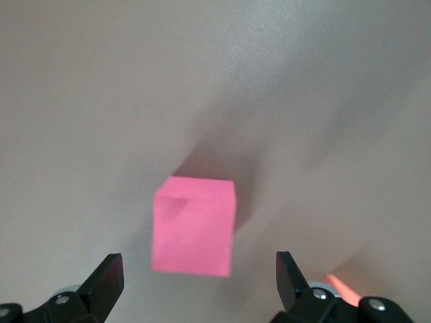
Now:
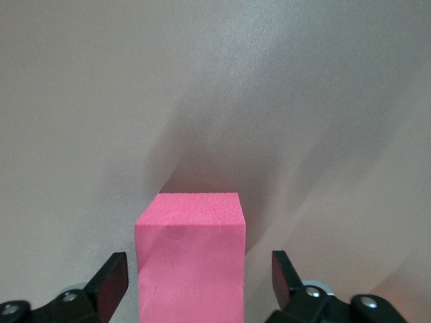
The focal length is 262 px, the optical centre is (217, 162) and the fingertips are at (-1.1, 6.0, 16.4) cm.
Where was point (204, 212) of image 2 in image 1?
[205, 192]
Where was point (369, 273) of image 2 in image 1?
[334, 254]
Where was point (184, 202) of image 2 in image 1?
[191, 184]
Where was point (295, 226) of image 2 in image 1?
[277, 212]
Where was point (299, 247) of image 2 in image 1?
[278, 230]
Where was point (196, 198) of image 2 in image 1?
[200, 182]
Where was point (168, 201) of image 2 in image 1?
[179, 183]
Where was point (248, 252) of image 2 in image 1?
[237, 230]
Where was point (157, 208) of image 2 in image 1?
[170, 187]
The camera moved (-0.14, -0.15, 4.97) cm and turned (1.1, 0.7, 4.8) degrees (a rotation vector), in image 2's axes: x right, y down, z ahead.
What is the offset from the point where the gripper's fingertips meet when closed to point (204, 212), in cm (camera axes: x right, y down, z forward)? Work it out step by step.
In image 1: (205, 192)
Lens distortion: small
Corrected for the turn = (205, 192) rotated by (-1.1, -0.7, -4.8) degrees = (205, 198)
Disparity in y = 198 − 212 = -14 px
Pixels from centre = 198 − 162 = 36 px
Depth = (focal length × move down − pixels from centre × move ahead) / disparity = (262 × (-0.15) − 36 × 4.97) / (-14) = (-39.3 − 178.92) / (-14) = -218.22 / (-14) = 15.6 cm
Right of the camera = (x − centre x) × depth / focal length = (204 − 217) × 15.6 / 262 = -0.8 cm
Down from the camera = (y − centre y) × depth / focal length = (212 − 162) × 15.6 / 262 = 3.0 cm
From the fingertips = (right, down, depth) − fingertips = (-0.8, 3.0, 15.6) − (-1.1, 6.0, 16.4) = (0.3, -3.0, -0.8) cm
Between the fingers? no
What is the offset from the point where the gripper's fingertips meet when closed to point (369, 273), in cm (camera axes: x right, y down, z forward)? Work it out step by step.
In image 1: (334, 254)
Lens distortion: small
Corrected for the turn = (334, 254) rotated by (-1.1, -0.7, -4.8) degrees = (338, 249)
Disparity in x = 338 − 369 = -31 px
Pixels from centre = 338 − 217 = 121 px
Depth = (focal length × move right − pixels from centre × move ahead) / disparity = (262 × (-0.14) − 121 × 4.97) / (-31) = (-36.68 − 601.37) / (-31) = -638.05 / (-31) = 20.6 cm
Right of the camera ≈ 12.1 cm
Down from the camera ≈ 8.9 cm
From the fingertips = (right, down, depth) − fingertips = (12.1, 8.9, 20.6) − (-1.1, 6.0, 16.4) = (13.2, 2.9, 4.2) cm
Between the fingers? no
